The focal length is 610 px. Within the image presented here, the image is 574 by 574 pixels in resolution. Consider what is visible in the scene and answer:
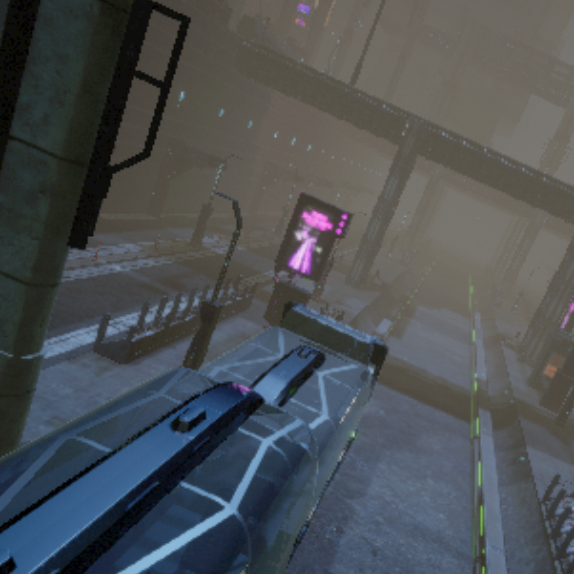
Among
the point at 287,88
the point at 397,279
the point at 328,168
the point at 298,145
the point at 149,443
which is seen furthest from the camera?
the point at 328,168

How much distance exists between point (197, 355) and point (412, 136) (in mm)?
29462

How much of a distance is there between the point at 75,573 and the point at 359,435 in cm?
1922

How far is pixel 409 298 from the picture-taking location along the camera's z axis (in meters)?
50.2

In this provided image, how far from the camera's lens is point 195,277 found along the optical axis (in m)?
31.3

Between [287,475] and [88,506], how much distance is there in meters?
5.72

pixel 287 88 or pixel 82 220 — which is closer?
pixel 82 220

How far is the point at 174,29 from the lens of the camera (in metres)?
35.9

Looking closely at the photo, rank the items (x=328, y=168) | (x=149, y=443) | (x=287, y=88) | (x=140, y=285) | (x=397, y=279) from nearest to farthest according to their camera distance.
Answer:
(x=149, y=443) → (x=140, y=285) → (x=287, y=88) → (x=397, y=279) → (x=328, y=168)

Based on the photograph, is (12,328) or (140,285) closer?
(12,328)

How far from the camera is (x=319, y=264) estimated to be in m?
26.2

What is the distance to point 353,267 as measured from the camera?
142 feet

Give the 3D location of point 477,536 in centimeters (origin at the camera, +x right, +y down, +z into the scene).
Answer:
(596, 786, 1768)

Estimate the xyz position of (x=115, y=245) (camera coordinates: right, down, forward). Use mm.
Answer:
(-7767, -1756, 31599)

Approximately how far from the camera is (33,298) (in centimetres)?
956

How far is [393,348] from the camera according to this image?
119ft

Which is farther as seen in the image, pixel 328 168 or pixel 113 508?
pixel 328 168

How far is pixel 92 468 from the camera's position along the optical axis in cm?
510

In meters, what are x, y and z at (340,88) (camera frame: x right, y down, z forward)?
(3.83, -12.65, 41.55)

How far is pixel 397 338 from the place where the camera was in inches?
1535

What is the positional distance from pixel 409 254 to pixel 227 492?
66561 millimetres

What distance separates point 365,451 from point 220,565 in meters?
15.5

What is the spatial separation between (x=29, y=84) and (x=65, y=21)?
0.93m
